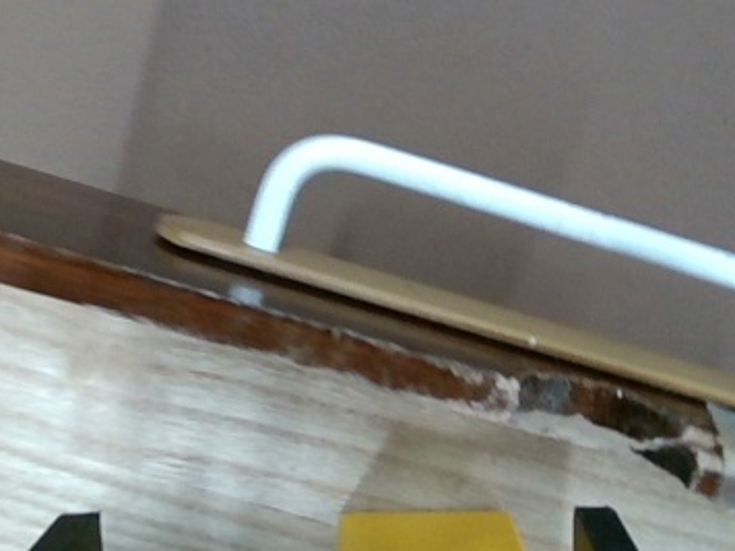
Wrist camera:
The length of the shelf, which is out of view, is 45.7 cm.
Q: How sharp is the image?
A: It is somewhat soft and grainy, with little fine detail.
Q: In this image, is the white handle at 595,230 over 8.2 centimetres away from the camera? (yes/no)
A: yes
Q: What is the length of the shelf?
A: 45.7 cm
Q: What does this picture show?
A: A white bar bent at one end rises from a long tan strip on a brown surface with a chipped, worn edge, with pale wood-grain material and part of a yellow object below.
